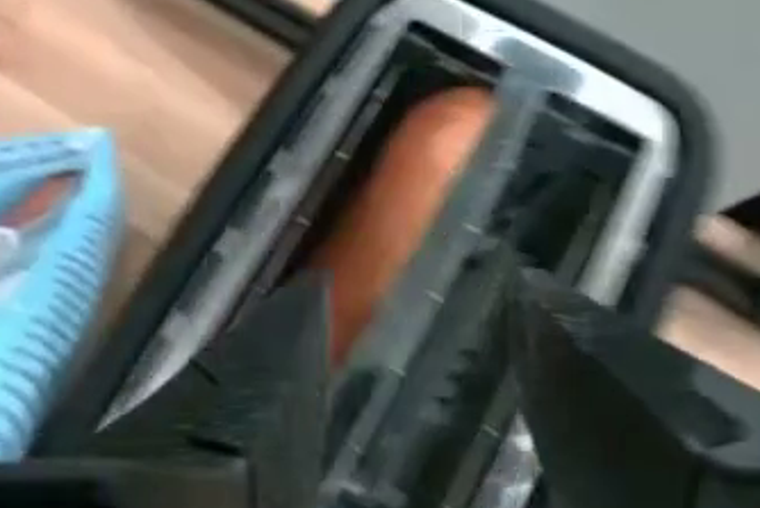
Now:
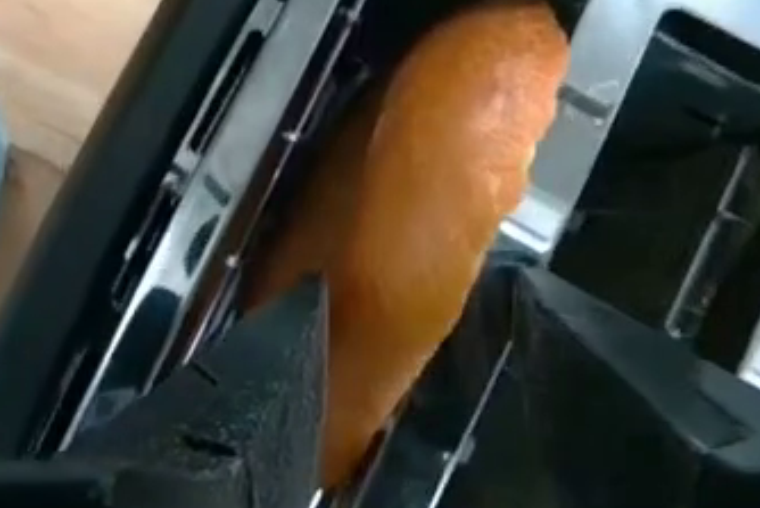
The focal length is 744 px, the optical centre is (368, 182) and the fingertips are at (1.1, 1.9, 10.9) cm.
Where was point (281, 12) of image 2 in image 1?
[343, 87]
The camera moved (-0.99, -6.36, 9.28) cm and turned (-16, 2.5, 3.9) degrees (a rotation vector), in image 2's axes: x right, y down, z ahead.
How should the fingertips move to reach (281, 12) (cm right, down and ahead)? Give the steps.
In image 1: (343, 87)
Lens distortion: small
With the camera's turn undone = (343, 87) rotated by (16, -2.5, -3.9) degrees = (293, -135)
Disparity in y = -135 - 12 = -147 px
Pixels from centre = -135 - 182 = -317 px
Depth = (focal length × move down - pixels from centre × move ahead) / disparity = (744 × (-6.36) - (-317) × 9.28) / (-147) = (-4731.84 - (-2941.76)) / (-147) = -1790.08 / (-147) = 12.2 cm
Right of the camera = (x - centre x) × depth / focal length = (281 - 368) × 12.2 / 744 = -1.4 cm
Down from the camera = (y - centre y) × depth / focal length = (12 - 182) × 12.2 / 744 = -2.8 cm
Offset = (right, down, depth) - fingertips = (-1.4, -2.8, 12.2) - (1.1, 1.9, 10.9) = (-2.5, -4.7, 1.3) cm
Between the fingers? no
